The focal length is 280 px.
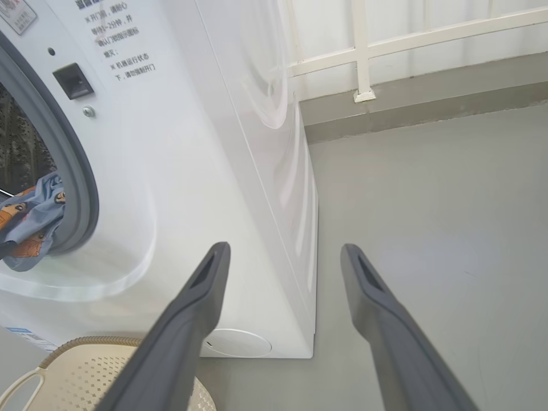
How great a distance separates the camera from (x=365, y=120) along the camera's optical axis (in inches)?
30.64

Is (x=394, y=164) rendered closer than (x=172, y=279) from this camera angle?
No

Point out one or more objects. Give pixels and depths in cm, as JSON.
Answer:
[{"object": "white rail", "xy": [362, 57], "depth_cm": 76.4}, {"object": "clothes", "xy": [25, 217], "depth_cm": 30.1}]

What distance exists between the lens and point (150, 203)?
229mm

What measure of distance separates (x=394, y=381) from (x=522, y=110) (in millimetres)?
898

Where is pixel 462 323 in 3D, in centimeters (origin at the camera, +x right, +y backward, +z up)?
(26.5, -38.4, -16.5)

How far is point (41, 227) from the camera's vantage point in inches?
11.89

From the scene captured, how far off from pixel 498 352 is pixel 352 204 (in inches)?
13.93

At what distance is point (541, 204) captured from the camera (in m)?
0.482

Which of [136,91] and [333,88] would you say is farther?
[333,88]

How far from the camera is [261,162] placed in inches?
10.24

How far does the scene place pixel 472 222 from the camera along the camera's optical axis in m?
0.498

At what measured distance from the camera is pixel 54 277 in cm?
36.7

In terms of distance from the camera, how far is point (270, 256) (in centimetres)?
25.8

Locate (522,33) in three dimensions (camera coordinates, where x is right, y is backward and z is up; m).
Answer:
(0.684, -0.726, 0.474)

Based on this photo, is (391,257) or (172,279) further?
(391,257)

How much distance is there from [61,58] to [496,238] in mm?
606

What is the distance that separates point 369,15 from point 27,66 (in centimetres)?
77.6
